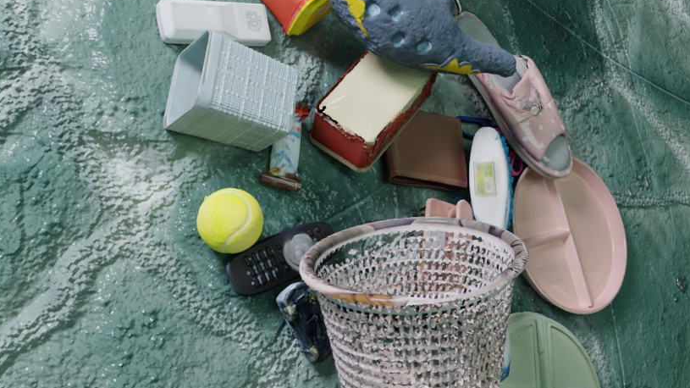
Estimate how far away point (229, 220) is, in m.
0.753
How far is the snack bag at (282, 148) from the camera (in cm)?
87.3
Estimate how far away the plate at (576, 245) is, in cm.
110.0
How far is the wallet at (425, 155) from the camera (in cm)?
98.8
